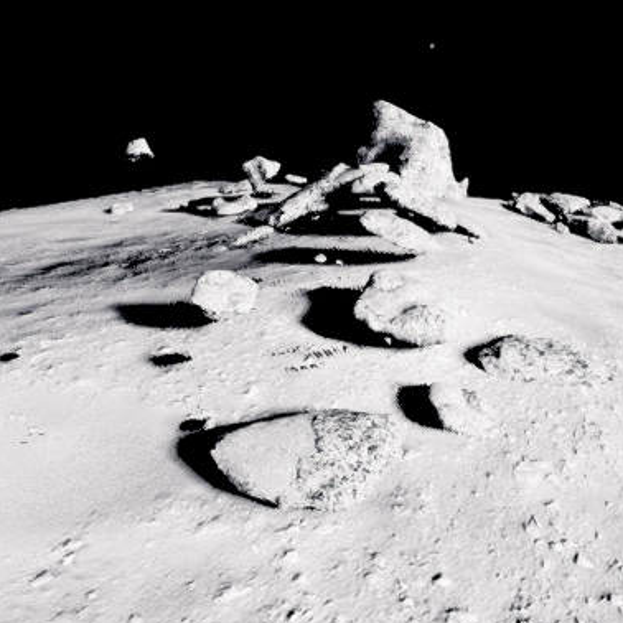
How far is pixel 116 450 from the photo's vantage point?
3.23 metres

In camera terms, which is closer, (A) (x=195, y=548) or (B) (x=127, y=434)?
(A) (x=195, y=548)

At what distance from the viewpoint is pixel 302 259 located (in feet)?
23.0

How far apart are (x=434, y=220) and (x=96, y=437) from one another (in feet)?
18.2

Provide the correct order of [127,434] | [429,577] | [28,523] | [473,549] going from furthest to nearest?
[127,434]
[28,523]
[473,549]
[429,577]

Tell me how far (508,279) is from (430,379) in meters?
2.65

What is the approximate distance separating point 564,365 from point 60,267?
6357mm

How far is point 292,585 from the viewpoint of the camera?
2.35 meters

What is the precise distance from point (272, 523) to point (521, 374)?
7.58 ft

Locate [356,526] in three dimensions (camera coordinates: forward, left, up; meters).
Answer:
(2.72, -0.25, -1.12)

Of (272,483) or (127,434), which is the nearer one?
(272,483)

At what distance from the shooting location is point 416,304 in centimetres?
440

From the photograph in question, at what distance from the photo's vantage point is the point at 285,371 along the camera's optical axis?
159 inches

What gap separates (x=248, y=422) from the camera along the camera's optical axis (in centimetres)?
348

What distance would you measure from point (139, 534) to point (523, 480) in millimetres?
2113

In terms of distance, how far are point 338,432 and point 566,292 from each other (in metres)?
4.34

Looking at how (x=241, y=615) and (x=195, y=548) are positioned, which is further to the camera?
(x=195, y=548)

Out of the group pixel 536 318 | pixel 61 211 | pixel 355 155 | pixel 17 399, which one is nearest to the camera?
pixel 17 399

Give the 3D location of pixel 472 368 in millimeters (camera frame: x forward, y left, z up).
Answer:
(4124, -1310, -461)

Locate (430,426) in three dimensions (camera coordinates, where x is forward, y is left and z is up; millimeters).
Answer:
(3460, -814, -771)

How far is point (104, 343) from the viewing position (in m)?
4.33

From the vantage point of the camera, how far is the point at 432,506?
2.83m

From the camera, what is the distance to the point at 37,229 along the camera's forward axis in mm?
10279
